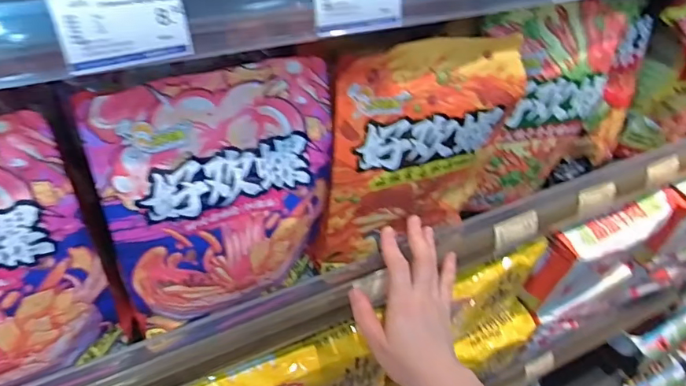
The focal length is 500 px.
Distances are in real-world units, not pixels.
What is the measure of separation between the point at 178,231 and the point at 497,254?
16.31 inches

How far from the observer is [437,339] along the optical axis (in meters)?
0.474

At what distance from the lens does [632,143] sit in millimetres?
741

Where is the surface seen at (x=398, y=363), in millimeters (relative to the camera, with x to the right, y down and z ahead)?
(52, 159, 467)

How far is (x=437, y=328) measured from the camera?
48.0 cm

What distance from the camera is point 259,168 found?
0.399 meters

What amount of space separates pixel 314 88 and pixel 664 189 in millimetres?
674

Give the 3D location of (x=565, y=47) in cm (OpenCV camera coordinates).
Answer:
(22.4, -14.6, 50.3)

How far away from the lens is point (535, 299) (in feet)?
2.569

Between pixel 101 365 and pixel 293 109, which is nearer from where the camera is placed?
pixel 293 109

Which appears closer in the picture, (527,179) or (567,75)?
(567,75)

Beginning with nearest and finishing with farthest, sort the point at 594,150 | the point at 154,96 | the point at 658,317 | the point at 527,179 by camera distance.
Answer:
the point at 154,96, the point at 527,179, the point at 594,150, the point at 658,317

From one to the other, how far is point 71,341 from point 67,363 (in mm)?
26

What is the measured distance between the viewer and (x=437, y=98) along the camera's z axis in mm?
417

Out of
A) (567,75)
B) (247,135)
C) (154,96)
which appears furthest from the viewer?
(567,75)

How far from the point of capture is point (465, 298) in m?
0.633

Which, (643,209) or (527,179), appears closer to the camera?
(527,179)

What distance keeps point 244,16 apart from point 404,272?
11.27 inches

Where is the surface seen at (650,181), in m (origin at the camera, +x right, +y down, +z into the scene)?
(0.466, -0.017, 0.757)

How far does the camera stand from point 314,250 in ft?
1.709

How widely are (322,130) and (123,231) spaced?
167 mm

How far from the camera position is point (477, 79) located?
0.432m

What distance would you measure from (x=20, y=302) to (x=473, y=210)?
0.479 meters
